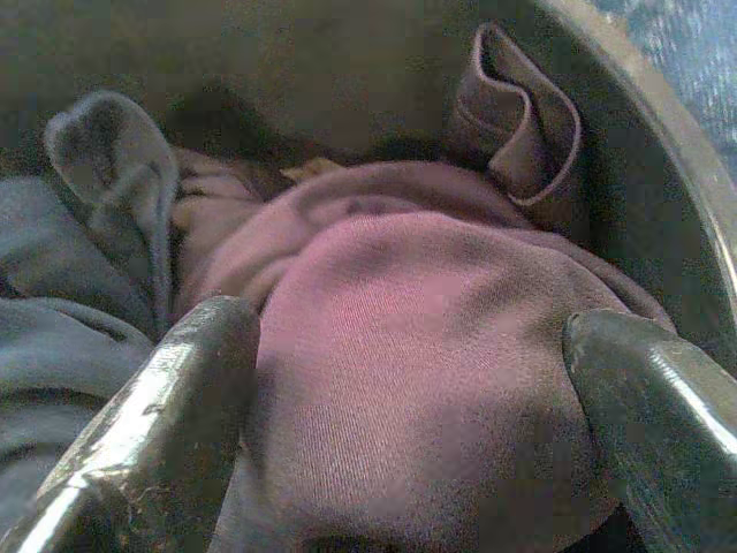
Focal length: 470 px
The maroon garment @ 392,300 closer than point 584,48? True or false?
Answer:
True.
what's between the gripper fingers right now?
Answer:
A bulge of pinkish-mauve fabric sits between the open fingers, though it's not clear they're gripping it.
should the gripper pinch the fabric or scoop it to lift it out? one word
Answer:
Pinch
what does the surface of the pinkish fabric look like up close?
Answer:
fine ribbed or woven lines
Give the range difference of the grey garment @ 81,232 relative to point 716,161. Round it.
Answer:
Approx. 5 centimetres.
